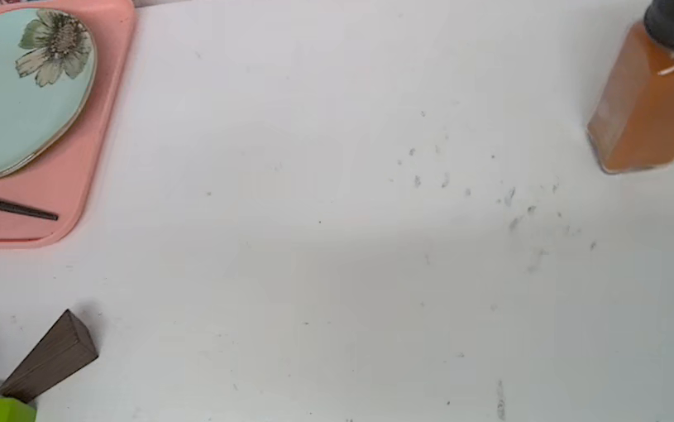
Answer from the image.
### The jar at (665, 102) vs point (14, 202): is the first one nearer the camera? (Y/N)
Y

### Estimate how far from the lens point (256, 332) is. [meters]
0.353 m

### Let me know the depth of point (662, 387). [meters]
0.327 m

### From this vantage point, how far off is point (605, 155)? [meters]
0.393 m

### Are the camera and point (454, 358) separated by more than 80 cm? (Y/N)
N

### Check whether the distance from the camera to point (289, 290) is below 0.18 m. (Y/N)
N

